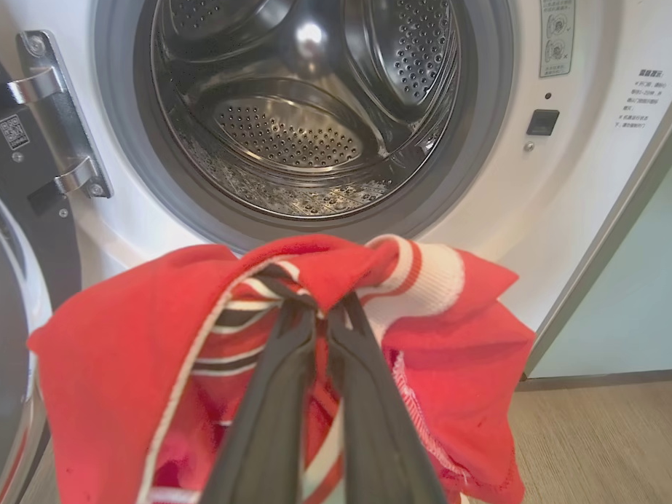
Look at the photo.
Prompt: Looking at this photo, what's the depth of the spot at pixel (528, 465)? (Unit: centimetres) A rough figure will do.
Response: 56 centimetres.

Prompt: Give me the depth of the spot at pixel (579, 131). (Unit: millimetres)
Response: 305 millimetres.

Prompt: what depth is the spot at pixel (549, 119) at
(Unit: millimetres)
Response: 305 millimetres.

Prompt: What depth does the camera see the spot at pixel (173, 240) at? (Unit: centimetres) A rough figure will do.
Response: 38 centimetres.

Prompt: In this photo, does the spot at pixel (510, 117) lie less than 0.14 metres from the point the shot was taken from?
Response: No.

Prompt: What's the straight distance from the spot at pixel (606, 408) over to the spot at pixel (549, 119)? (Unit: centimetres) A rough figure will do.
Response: 59 centimetres.

